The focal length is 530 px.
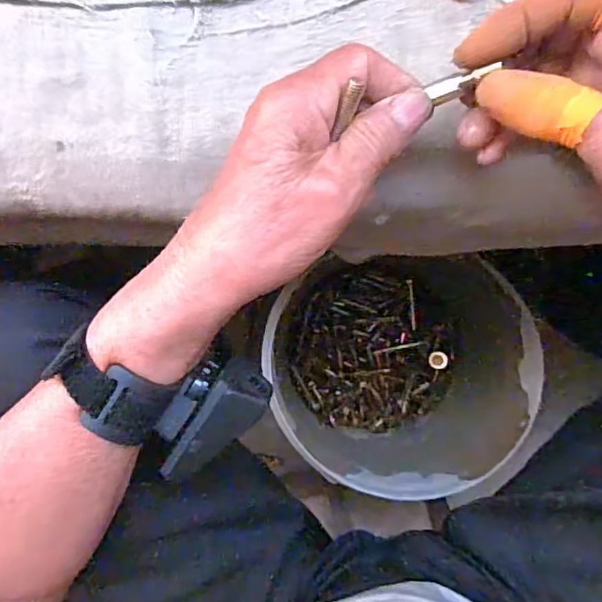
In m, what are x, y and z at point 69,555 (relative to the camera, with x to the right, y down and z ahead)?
(-0.114, 0.124, 0.253)

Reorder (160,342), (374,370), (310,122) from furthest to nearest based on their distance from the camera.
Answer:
(374,370)
(160,342)
(310,122)

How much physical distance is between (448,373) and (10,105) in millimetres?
612

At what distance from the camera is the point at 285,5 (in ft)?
0.889

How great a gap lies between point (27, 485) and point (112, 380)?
0.228 ft

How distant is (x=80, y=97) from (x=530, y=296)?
45.2 cm

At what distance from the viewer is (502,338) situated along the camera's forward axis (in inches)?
27.25

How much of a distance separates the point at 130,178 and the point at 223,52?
0.084m

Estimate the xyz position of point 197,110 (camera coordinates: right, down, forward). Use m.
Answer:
(-0.056, -0.102, 0.272)

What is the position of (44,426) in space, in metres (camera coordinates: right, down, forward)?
(-0.120, 0.058, 0.234)

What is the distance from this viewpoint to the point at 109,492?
0.261 metres

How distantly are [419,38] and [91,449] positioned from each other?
25.8 centimetres

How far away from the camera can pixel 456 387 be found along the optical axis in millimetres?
729

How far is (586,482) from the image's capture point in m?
0.453

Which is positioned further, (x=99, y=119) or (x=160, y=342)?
(x=99, y=119)

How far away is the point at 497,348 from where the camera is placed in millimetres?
700

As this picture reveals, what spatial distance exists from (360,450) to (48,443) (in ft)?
1.813

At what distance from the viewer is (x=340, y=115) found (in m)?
0.214

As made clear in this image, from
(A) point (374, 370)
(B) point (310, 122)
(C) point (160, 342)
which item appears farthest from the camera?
(A) point (374, 370)

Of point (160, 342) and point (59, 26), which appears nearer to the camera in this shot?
point (160, 342)

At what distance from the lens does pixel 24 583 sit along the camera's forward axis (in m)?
0.238

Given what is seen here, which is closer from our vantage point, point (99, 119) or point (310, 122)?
point (310, 122)

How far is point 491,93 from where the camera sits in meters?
0.220
